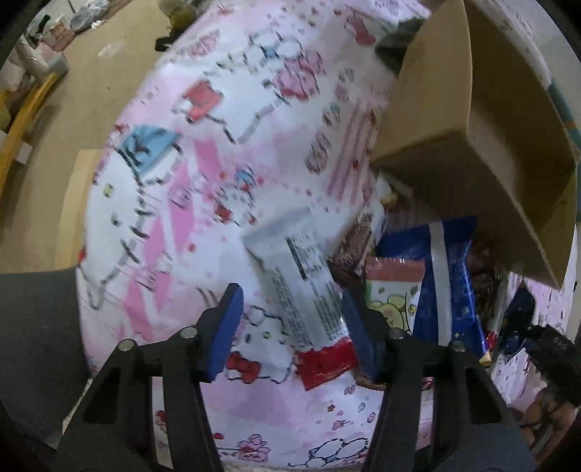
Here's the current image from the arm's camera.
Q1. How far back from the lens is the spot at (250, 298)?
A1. The distance between the lens and the spot at (250, 298) is 0.130 meters.

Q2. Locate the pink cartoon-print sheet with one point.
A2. (203, 152)

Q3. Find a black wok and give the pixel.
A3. This image doesn't seem to have a black wok in it.

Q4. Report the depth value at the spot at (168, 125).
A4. The spot at (168, 125) appears at a camera distance of 0.129 meters.

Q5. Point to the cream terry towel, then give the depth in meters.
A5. I don't see the cream terry towel anywhere in the frame.

